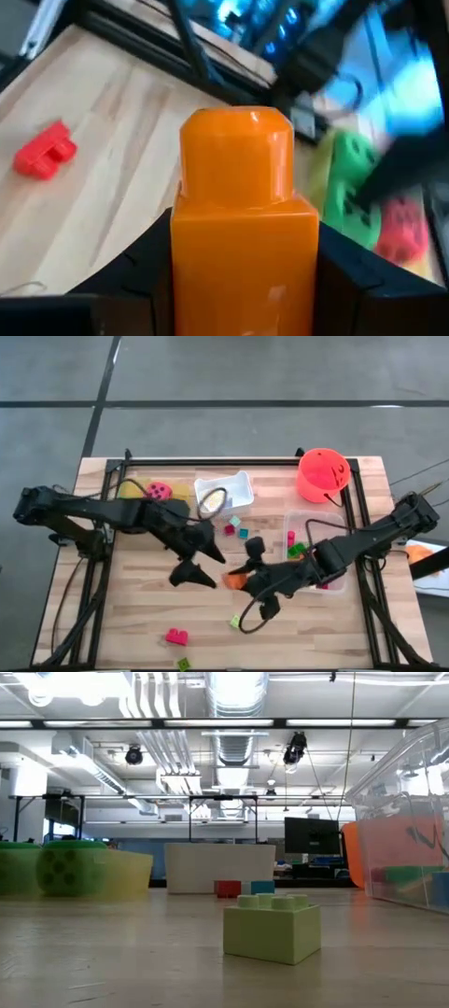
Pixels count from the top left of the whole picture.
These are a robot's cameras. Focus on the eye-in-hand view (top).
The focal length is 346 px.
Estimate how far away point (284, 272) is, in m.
0.07
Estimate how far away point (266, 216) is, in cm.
7.1
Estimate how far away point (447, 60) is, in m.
0.14
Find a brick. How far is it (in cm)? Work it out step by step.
Pixel: (242, 191)
Endpoints: (170, 232), (318, 232)
Span in the image = 318 - 170 = 148 px
Physical span: about 3.1 cm
Distance from the camera = focal length * physical span / span in the image = 346 * 3.1 / 148 = 7.2 cm
